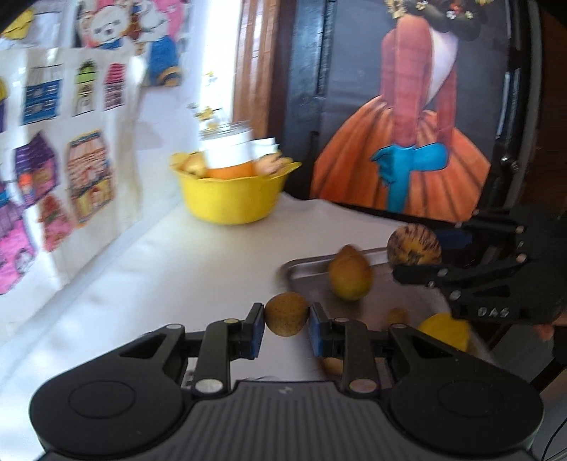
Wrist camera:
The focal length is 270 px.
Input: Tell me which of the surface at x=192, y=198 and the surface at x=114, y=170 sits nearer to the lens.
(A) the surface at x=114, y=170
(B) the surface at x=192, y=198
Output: (A)
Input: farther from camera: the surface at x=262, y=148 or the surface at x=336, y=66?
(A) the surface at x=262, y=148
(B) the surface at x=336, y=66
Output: (B)
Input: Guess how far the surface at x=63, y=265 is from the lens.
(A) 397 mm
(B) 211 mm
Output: (B)
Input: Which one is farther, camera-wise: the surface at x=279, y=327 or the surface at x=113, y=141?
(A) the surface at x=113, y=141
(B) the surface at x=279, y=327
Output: (A)
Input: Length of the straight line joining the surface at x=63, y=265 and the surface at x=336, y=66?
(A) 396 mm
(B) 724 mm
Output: (B)
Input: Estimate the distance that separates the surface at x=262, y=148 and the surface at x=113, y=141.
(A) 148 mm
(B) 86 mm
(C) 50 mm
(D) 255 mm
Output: (D)
